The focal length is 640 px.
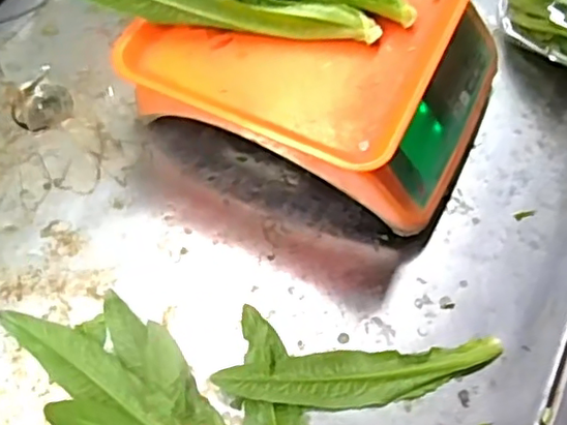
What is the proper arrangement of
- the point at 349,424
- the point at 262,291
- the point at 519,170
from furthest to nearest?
the point at 519,170 → the point at 262,291 → the point at 349,424

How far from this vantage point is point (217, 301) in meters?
0.544

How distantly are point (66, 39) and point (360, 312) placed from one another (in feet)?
1.336

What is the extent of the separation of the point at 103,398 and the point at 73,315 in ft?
0.262

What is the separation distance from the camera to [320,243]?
0.572 metres

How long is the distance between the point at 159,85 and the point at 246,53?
0.079 metres

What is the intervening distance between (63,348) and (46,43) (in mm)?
326

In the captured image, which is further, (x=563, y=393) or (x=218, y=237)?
(x=218, y=237)

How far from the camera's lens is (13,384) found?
1.656ft

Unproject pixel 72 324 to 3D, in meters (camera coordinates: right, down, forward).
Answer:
(-0.175, 0.093, 0.530)

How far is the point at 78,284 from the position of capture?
54.5 cm

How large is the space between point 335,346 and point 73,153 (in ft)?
0.982

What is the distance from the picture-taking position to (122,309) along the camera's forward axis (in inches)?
20.09

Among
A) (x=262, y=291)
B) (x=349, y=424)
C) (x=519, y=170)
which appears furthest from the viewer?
(x=519, y=170)

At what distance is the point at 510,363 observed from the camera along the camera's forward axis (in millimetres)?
527

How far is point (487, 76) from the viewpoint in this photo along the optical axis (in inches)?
25.29

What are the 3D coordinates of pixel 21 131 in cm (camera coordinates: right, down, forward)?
(-24.9, -7.6, 61.0)

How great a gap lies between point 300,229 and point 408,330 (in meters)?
0.129

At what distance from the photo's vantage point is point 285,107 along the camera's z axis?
19.82 inches

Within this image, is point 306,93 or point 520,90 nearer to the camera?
point 306,93

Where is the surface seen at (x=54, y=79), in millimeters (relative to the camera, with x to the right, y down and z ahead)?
(-226, -131, 636)

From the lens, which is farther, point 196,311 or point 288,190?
point 288,190

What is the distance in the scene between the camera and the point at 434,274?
0.560 m
